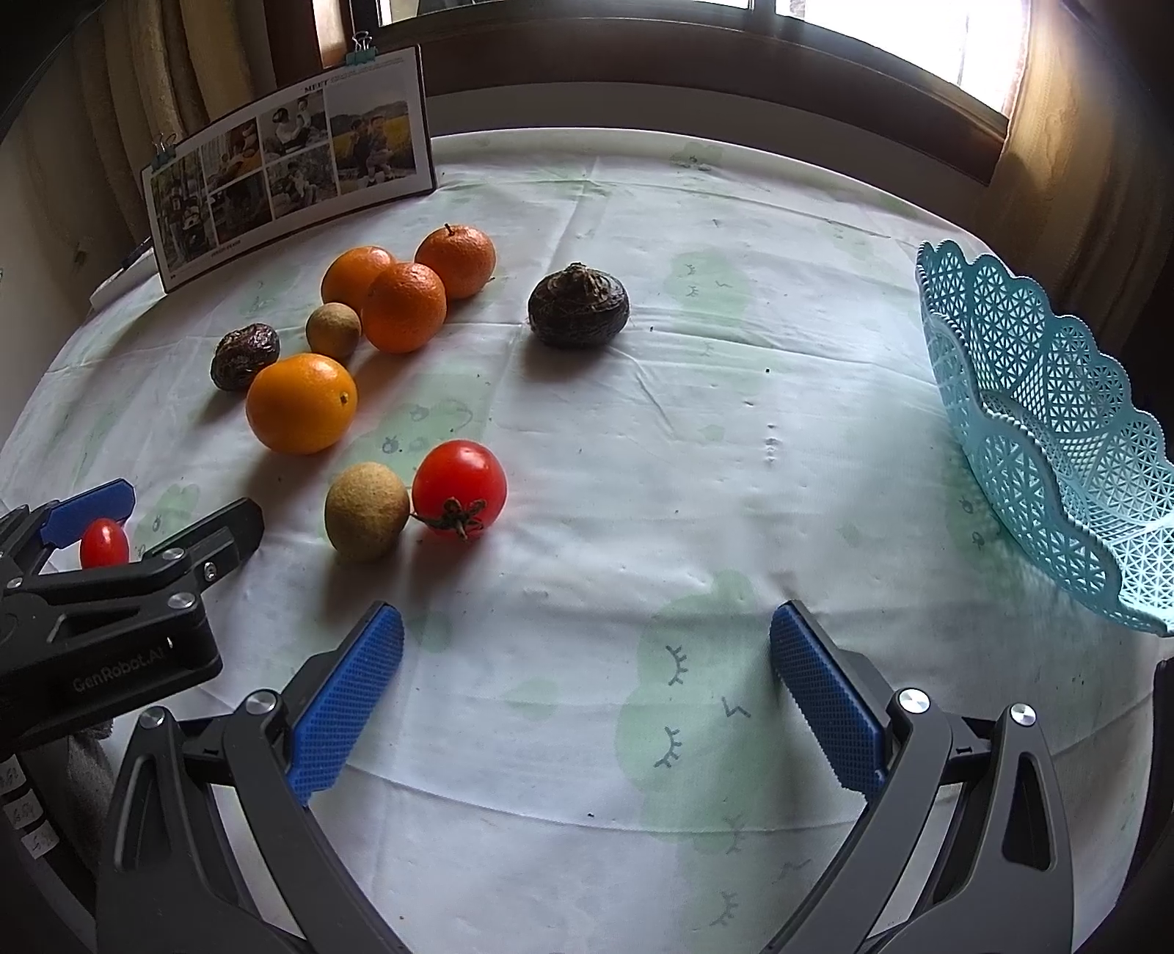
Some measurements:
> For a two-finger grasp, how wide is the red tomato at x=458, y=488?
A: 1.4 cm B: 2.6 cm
B
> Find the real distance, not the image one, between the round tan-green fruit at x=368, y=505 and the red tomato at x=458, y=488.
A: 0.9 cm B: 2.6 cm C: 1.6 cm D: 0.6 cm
B
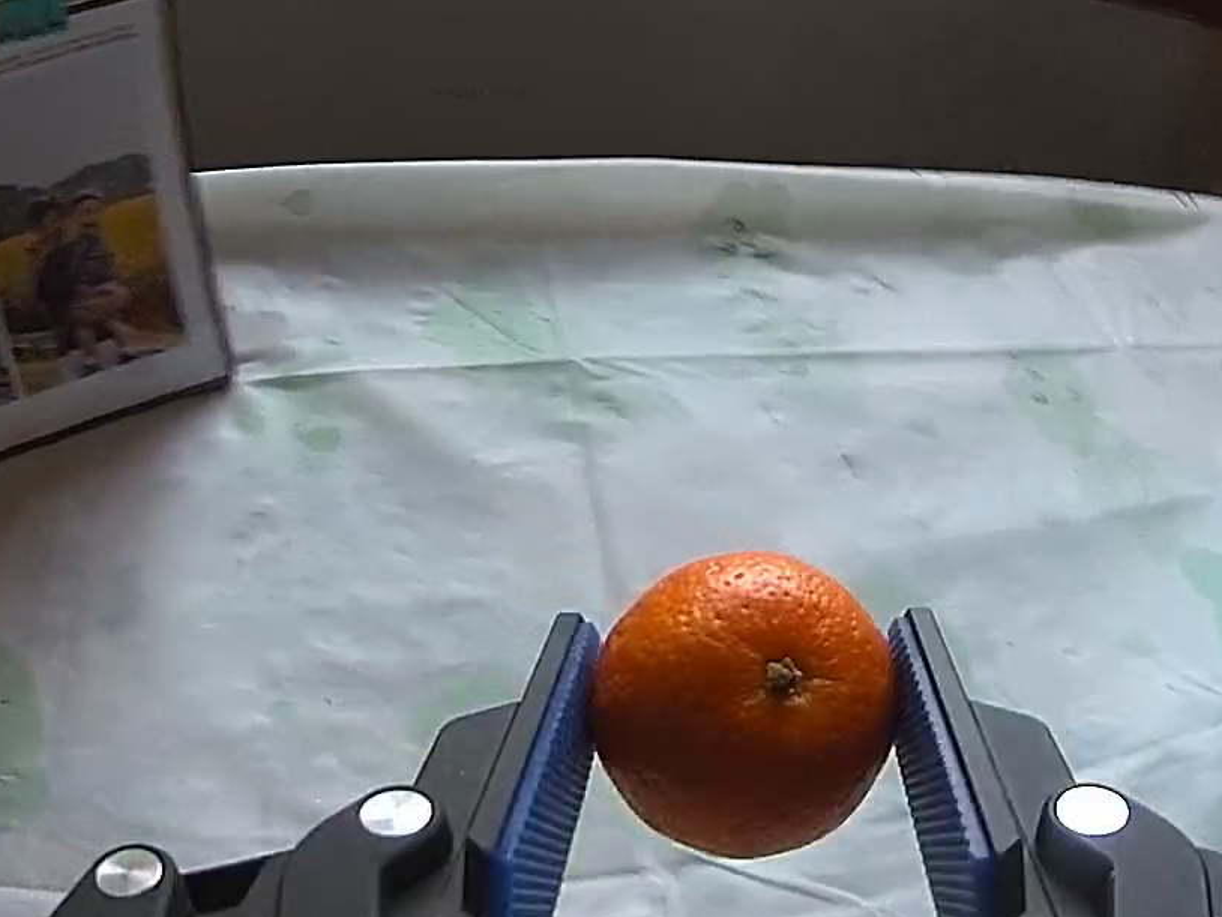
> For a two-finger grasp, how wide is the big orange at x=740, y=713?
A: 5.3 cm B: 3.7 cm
B
